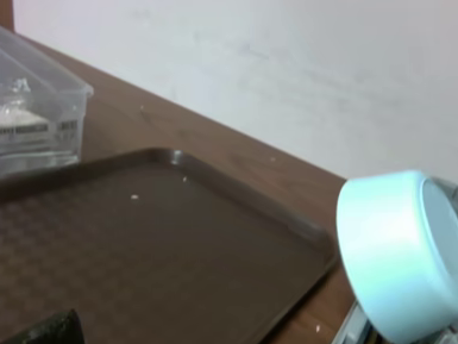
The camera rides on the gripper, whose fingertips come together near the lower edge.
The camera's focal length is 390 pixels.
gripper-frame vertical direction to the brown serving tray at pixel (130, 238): Down.
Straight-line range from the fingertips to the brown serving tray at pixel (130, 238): 323 mm.
